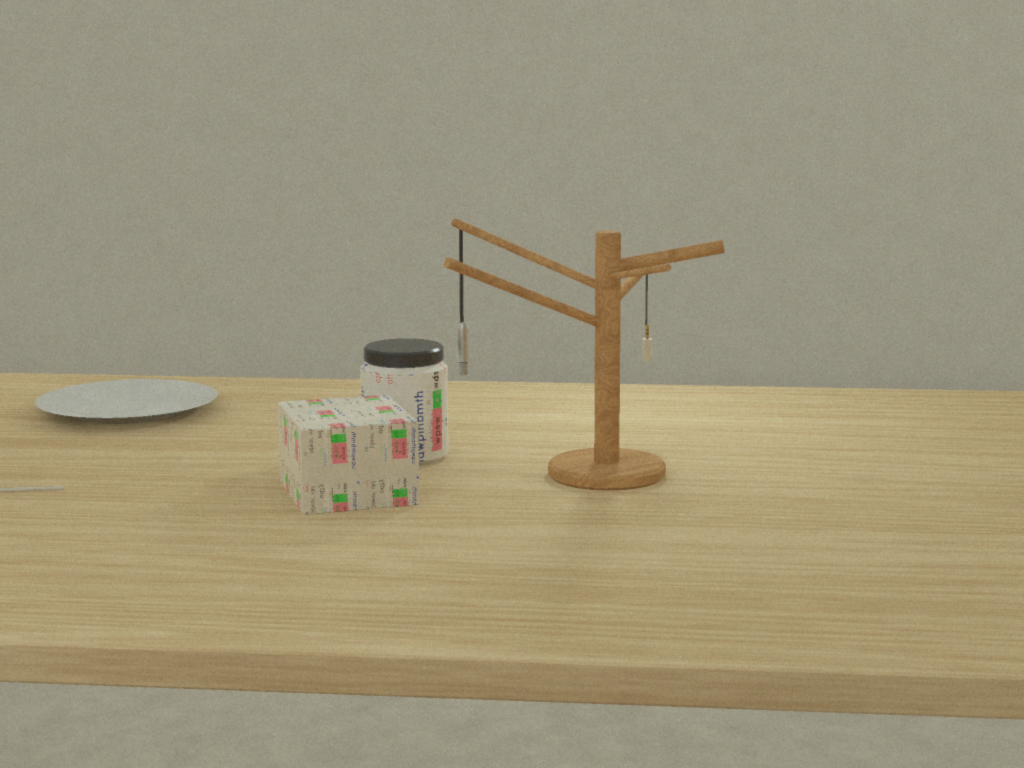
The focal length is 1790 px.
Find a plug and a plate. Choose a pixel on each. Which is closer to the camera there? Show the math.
Plug: at (463, 347), depth ≈ 172.3 cm
Plate: at (126, 400), depth ≈ 196.1 cm
Depths: 172.3 < 196.1
Closer: plug
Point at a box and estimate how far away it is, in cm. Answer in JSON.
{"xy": [348, 454], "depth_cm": 153.4}
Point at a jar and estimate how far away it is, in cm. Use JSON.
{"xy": [412, 387], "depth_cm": 167.0}
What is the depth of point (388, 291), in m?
5.296
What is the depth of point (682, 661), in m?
1.190
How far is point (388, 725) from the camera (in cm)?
283.7
